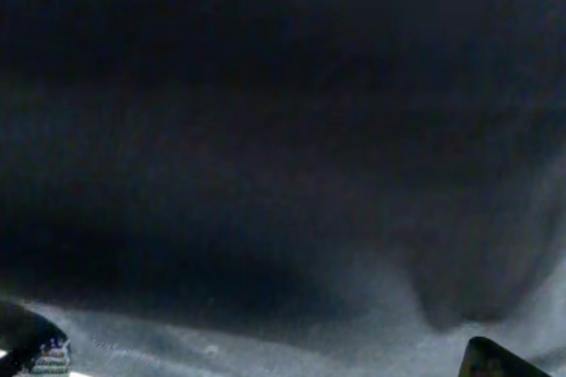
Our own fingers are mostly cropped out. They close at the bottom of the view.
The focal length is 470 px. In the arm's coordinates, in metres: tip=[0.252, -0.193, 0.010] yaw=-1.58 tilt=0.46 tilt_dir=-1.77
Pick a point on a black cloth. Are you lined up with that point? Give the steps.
Black cloth: at (319, 186)
Spot straight below the gripper: (213, 291)
Gap right in the image ≈ 0.028 m
Gap up in the image ≈ 0.022 m
Image right, in the arm's axes = (cos(yaw), sin(yaw)) = (cos(-1.58), sin(-1.58)) = (-0.009, -1.000)
Image up, in the arm's axes = (-sin(yaw), cos(yaw)) = (1.000, -0.009)
Move = gap right × image right + gap up × image up = 0.028 × (-0.009, -1.000) + 0.022 × (1.000, -0.009) = (0.022, -0.028) m
Target = tip + move = (0.252, -0.193) + (0.022, -0.028) = (0.274, -0.221) m
Length of the move = √(0.022² + (-0.028)²) = 0.036 m
Lined up (within 0.02 m)? 0.036 ≥ 0.02, so no
